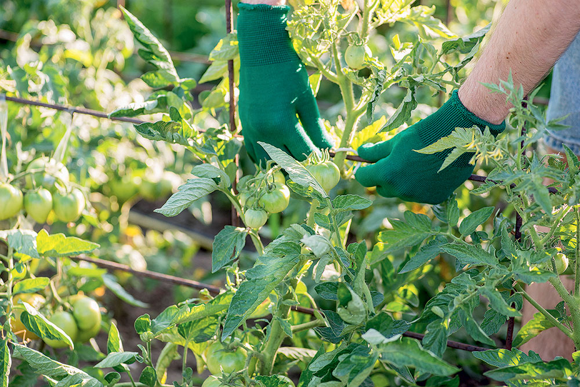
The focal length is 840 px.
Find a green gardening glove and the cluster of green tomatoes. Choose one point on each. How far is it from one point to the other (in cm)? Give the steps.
Green gardening glove: at (417, 165), depth ≈ 97.6 cm
Cluster of green tomatoes: at (277, 191), depth ≈ 94.5 cm
Gap in the image plane ≈ 16.5 cm
Depth gap = 97.6 - 94.5 = 3.1 cm
Distance = sqrt(gap in the image plane^2 + depth gap^2) = sqrt(16.5^2 + 3.1^2) = 16.8 cm
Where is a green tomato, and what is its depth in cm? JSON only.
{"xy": [47, 175], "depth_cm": 118.3}
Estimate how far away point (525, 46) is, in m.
0.87
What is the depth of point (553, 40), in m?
0.86
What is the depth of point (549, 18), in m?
0.84
